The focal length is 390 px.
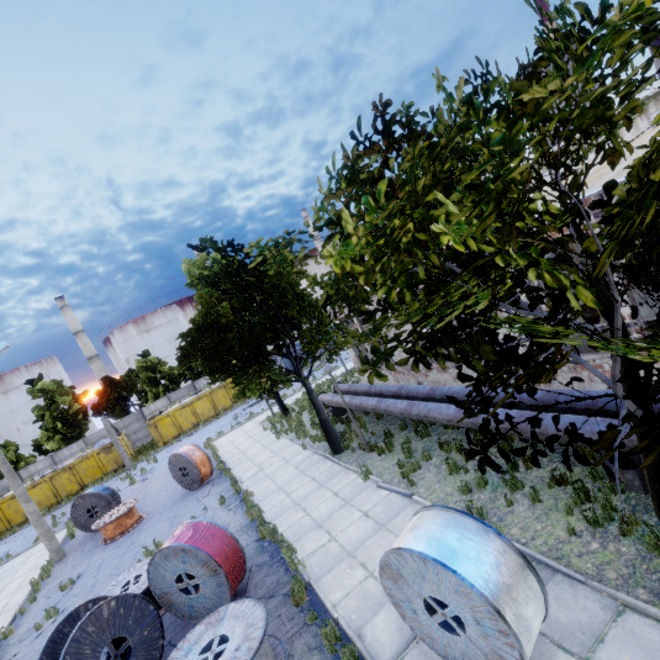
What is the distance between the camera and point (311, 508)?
39.1ft

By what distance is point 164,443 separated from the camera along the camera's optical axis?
36190 mm

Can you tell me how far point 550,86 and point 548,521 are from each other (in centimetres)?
786

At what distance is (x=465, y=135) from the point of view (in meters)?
4.69

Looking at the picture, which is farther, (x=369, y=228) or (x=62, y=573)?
(x=62, y=573)

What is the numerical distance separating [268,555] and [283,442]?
30.8 feet

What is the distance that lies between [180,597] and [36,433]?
69.4 metres

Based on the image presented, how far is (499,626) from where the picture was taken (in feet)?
14.5

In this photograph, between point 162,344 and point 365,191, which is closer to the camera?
point 365,191

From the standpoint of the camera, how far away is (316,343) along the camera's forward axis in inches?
514

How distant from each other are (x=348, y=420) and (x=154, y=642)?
35.1 ft

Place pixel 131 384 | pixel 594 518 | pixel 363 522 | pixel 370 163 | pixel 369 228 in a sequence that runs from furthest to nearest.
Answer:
pixel 131 384, pixel 363 522, pixel 594 518, pixel 370 163, pixel 369 228

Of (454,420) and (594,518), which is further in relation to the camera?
(454,420)

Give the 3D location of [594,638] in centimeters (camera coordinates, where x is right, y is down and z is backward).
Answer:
(343, 401, -497)

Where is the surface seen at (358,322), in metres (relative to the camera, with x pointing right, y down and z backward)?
(1.47, -0.36, -20.20)

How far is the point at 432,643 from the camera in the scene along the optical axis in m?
5.59

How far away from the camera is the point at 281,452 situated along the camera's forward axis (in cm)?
1849

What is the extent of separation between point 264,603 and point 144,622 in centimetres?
248

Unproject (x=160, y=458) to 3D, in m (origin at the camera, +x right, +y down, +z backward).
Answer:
(-13.21, 10.09, -31.07)

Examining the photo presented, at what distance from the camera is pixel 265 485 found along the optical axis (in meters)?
15.5

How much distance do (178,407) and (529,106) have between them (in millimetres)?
37733

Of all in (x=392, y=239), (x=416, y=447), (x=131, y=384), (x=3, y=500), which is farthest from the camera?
(x=131, y=384)

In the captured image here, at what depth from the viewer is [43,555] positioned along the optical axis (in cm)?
2073
